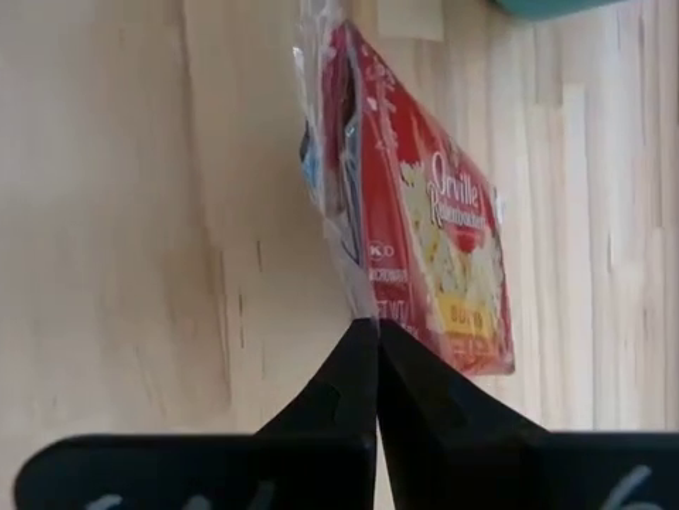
Prompt: How far does the camera sit from pixel (666, 74) (millimeters)?
Response: Maybe 342 millimeters.

Prompt: From where this photo was taken, how far away is pixel (607, 228) (millimeters)?
Response: It's roughly 318 millimeters from the lens.

Prompt: Judging by depth only, is pixel (525, 394) nearer to the viewer than pixel (156, 298)?
Response: no

Prompt: How far away from the viewer does pixel (524, 112) sit (millimeters)?
Response: Depth: 271 millimeters.

Prompt: I'd like the distance from the camera to pixel (129, 80). [millimeters]
Response: 169 millimeters or so.

Prompt: So how far away from us is pixel (111, 180) in this picture (millimeters)?
Response: It's roughly 168 millimeters from the lens.

Prompt: distance pixel (156, 298) and pixel (129, 80)
[millimeters]
Response: About 83 millimeters, straight-line.

